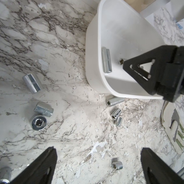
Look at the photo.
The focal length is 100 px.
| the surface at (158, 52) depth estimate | 14 centimetres |
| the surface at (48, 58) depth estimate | 18 centimetres |
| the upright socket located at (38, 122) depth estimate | 15 centimetres |
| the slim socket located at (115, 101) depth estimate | 24 centimetres |
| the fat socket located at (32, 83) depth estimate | 15 centimetres |
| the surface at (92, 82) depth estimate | 19 centimetres |
